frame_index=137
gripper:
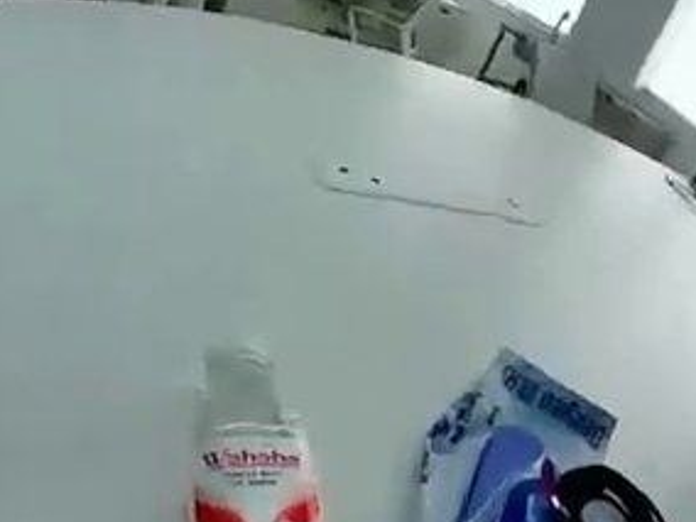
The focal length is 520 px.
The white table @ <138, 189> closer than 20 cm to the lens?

no

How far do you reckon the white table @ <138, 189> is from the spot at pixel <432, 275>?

approx 23.9 cm

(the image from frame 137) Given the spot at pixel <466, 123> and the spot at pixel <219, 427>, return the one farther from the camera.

Looks like the spot at pixel <466, 123>.

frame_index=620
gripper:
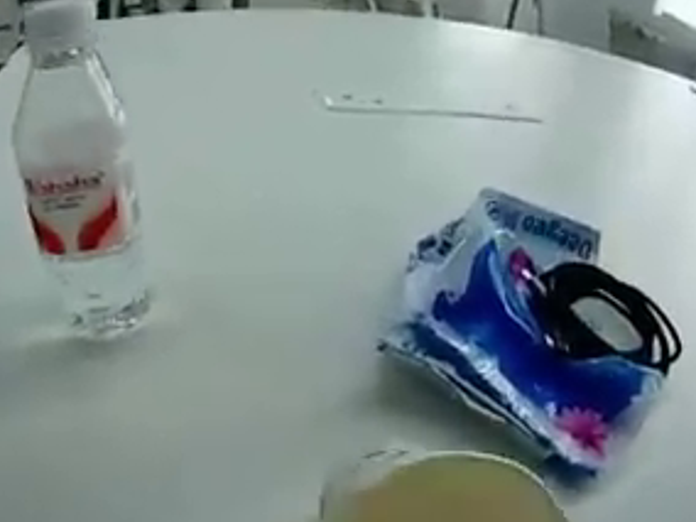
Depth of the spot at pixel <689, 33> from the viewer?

215.2 cm or so.

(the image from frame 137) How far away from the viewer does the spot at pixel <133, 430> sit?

Approximately 22.0 cm.

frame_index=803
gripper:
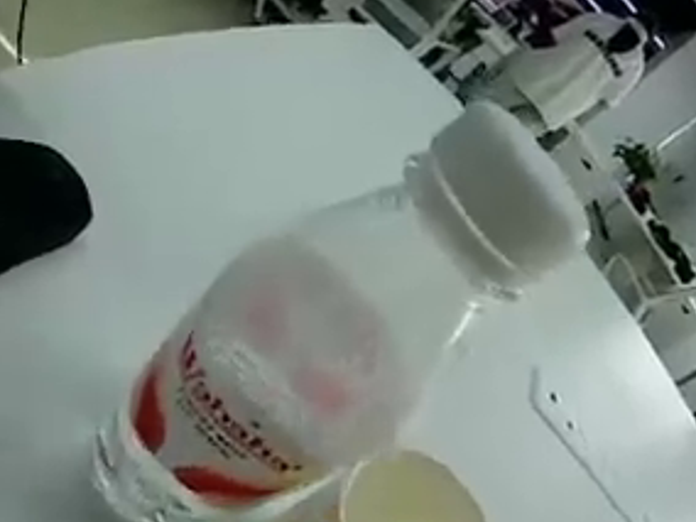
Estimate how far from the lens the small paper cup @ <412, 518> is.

It's roughly 15.9 cm from the lens.

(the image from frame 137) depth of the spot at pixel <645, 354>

Close to 45.8 cm.

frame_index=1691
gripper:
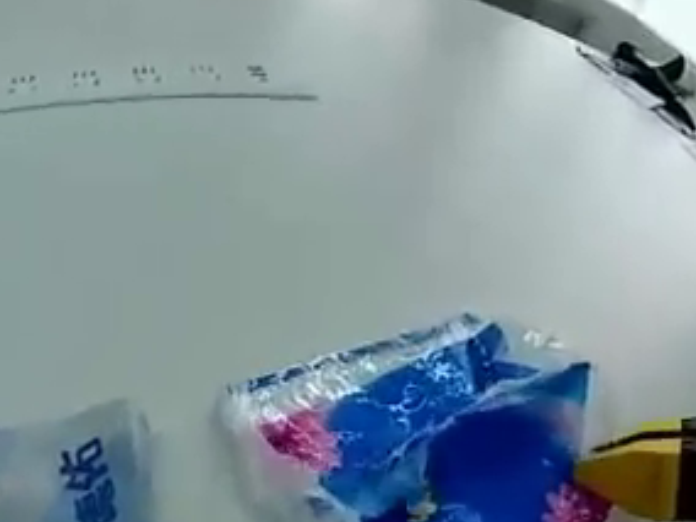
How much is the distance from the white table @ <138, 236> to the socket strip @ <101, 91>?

roughly 13.9 cm

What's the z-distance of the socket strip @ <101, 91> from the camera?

Depth: 28.6 cm.

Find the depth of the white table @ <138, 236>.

The depth is 20.9 cm.

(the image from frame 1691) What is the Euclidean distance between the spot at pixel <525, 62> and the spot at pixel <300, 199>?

Just about 61.9 cm.

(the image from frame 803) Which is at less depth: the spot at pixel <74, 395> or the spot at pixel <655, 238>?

The spot at pixel <74, 395> is closer to the camera.

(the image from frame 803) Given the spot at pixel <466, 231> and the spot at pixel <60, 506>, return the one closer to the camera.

The spot at pixel <466, 231> is nearer the lens.

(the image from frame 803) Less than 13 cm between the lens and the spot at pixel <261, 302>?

yes

